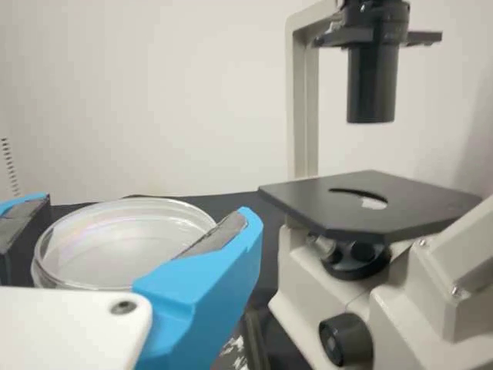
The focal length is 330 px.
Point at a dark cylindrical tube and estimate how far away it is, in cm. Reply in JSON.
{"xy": [372, 76], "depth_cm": 32.6}
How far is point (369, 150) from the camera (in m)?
1.00
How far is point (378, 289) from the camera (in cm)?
30.3
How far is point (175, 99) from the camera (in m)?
1.10
